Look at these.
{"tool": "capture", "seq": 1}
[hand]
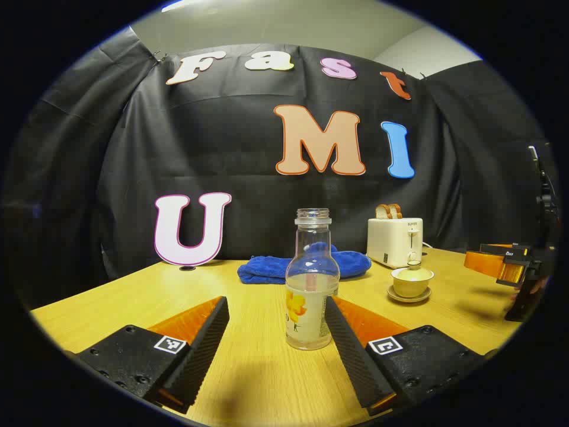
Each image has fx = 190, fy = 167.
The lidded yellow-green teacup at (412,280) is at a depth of 9.6 inches.
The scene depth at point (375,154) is 26.7 inches.
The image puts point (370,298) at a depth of 11.6 inches.
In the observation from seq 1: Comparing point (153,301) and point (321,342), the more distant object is point (153,301).
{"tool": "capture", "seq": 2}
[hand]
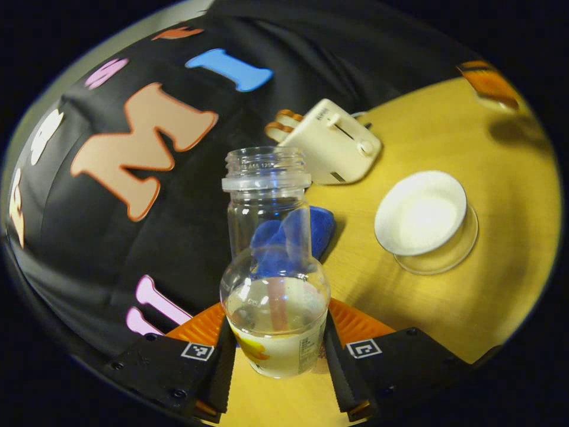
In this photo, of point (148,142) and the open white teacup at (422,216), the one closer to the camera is the open white teacup at (422,216).
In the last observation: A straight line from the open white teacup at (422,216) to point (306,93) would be 22.2 inches long.
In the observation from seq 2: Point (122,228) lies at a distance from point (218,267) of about 11.5 inches.
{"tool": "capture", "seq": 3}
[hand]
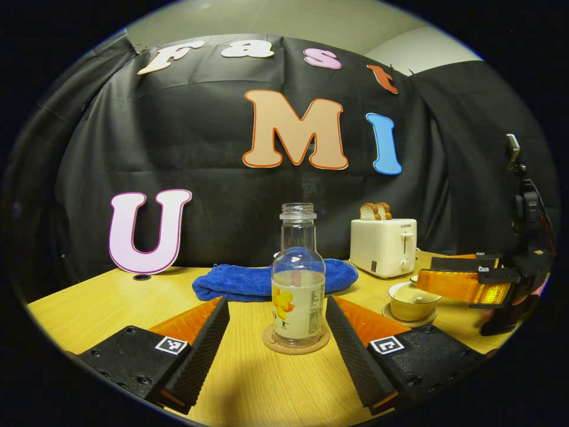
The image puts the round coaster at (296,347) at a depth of 6.3 inches.
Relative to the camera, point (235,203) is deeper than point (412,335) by 18.6 inches.
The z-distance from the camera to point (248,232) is 21.4 inches.
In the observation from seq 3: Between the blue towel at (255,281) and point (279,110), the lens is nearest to the blue towel at (255,281).
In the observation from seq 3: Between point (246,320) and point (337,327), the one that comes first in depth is point (337,327).
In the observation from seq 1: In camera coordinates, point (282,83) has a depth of 24.5 inches.
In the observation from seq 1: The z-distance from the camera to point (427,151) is 27.7 inches.
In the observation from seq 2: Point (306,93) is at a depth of 19.7 inches.
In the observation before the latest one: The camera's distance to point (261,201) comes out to 3.1 inches.
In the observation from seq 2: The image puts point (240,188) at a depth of 3.0 inches.
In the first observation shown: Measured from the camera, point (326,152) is 25.4 inches away.
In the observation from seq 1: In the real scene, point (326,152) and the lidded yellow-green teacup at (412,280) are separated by 21.8 inches, point to point.
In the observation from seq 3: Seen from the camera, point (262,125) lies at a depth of 20.8 inches.
